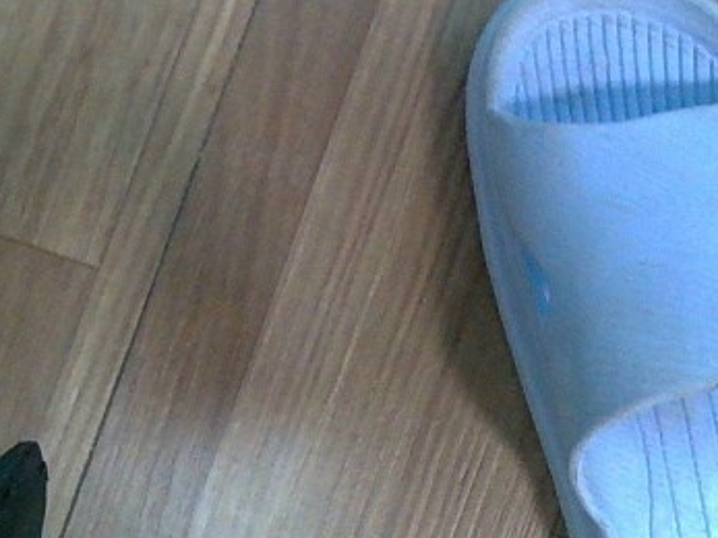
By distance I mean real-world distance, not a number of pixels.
Please give distance of the point at (406, 147) from the point at (429, 470). Reply in plain English.

My estimate is 0.101 m.

Please give distance of the point at (690, 15) from the point at (90, 108). Reply in plain English.

My estimate is 0.185 m.

Please give distance of the point at (11, 234) from the point at (387, 174). Reply in plain English.

My estimate is 0.119 m.

What's the distance to the point at (429, 470) from the camera position? Reply in plain English.

That's 0.255 m.

Give the depth of the point at (11, 234) relative to the camera. Reply in plain English.

The point at (11, 234) sits about 0.252 m away.

Of the point at (406, 147) and the point at (675, 185), which one is farther from the camera? Reply in plain English.

The more distant is the point at (406, 147).

Depth to the point at (690, 15), please. Reply in plain English.

The camera is 0.250 m from the point at (690, 15).

